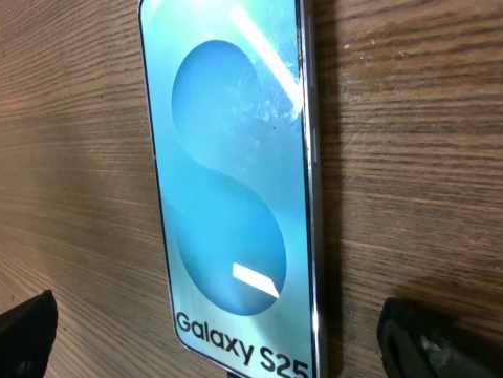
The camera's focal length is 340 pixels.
For the jaws to reach the phone @ (226, 47), they need to travel 2 mm to the right, 67 mm up and 43 mm forward.
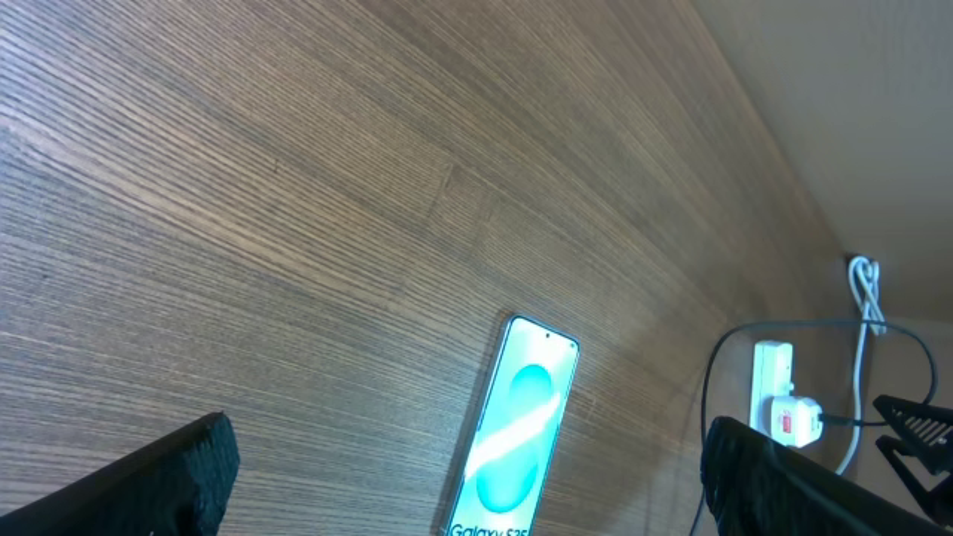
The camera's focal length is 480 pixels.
For the jaws to reach the phone @ (498, 498), they need to travel 14 mm to the right, 187 mm down and 135 mm forward.
